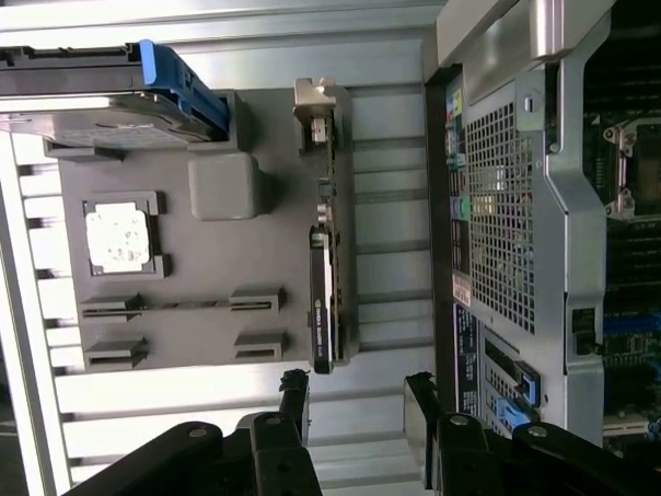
Would the surface at (593, 22) be farther from the viewpoint than the gpu at (325, 291)? Return a boolean.
=> False
Quick one: depth of the case wall at (512, 209)?
=> 21.6 cm.
Depth of the holder at (189, 270) from the viewer?
=> About 33.2 cm.
Depth to the surface at (522, 339), please.
=> The depth is 21.4 cm.
Find the depth of the surface at (394, 289).
=> Somewhere near 34.3 cm.
